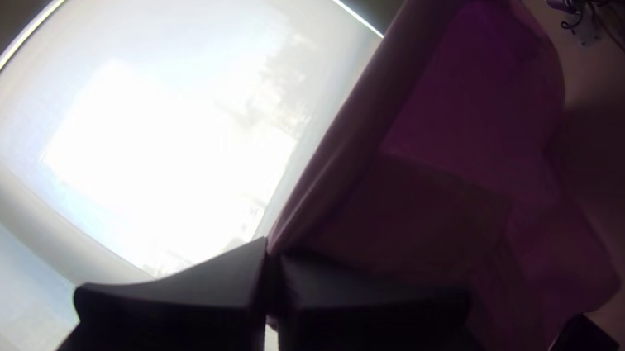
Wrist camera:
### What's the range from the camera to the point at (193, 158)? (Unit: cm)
75.7 centimetres

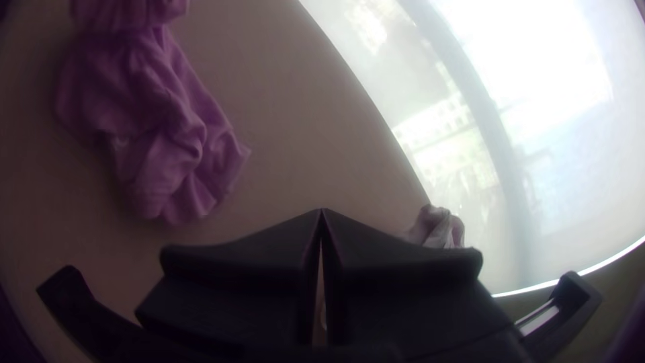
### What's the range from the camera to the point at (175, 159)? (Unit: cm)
14.7 centimetres

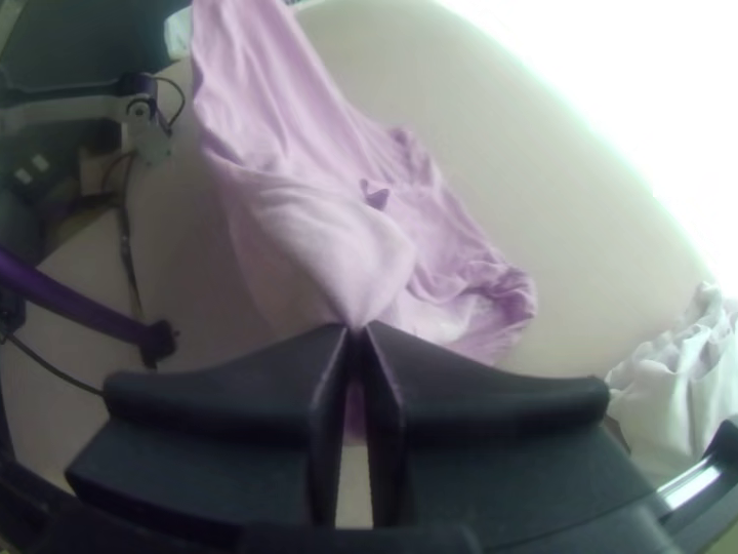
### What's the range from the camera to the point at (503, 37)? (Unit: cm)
57.7 centimetres

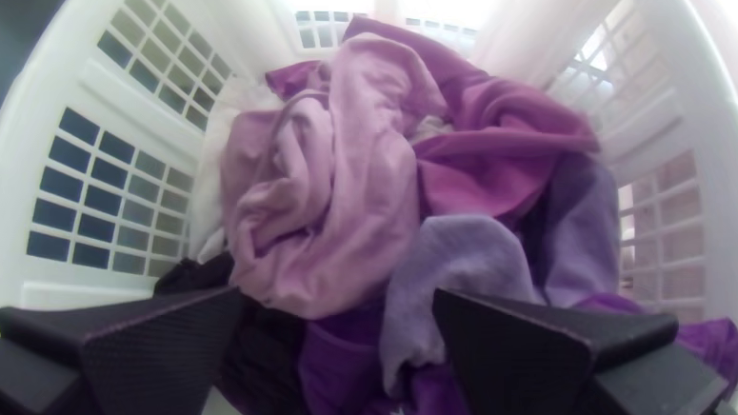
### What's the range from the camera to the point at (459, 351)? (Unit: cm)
9.0 centimetres

